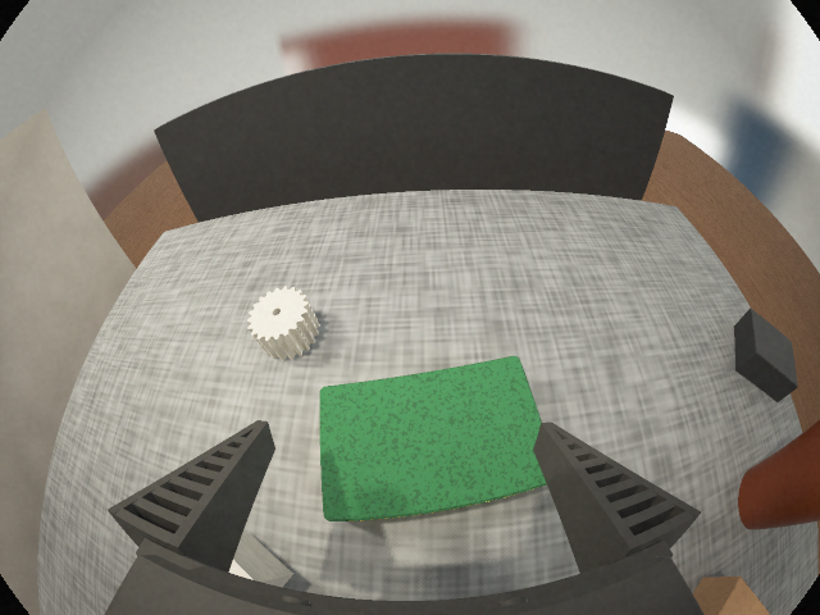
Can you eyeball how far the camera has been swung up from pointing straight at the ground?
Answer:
39 deg
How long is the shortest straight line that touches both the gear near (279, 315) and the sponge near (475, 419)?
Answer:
1.7 inches
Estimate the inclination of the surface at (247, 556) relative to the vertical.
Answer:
0 deg
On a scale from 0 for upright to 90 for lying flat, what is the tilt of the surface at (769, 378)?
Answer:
0 deg
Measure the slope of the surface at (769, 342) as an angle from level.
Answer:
0 deg
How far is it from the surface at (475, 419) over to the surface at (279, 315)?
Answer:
4.9 inches
